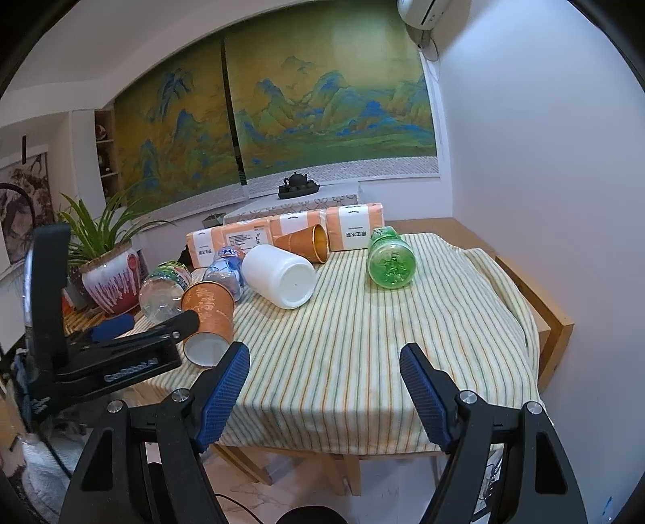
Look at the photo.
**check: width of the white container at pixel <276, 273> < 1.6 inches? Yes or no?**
no

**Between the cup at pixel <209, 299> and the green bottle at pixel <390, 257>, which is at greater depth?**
the green bottle

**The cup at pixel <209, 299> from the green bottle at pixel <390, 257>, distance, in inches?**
about 9.1 inches

